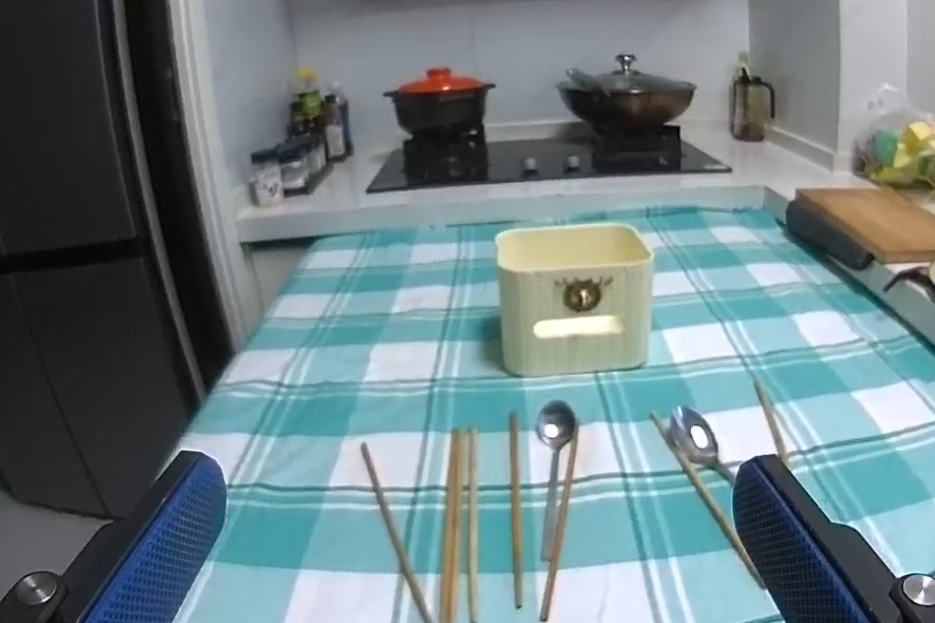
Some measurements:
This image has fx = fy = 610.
What's the as-the-crow-flies distance from the fridge at (x=29, y=209) to the brown bamboo chopstick at (x=384, y=506)? Tell me briefly.
Answer:
~1.107 m
Am I right that the red-lidded pot is wider than 0.1 m? Answer yes or no.
Answer:
yes
How distant is the metal spoon at (x=554, y=426) from the red-lidded pot at (x=444, y=102)? Tell me briefly.
Answer:
Roughly 0.895 m.
Tell me the distance between the camera and the brown bamboo chopstick at (x=384, y=506). Tell me briefly.
Answer:
Roughly 0.475 m.
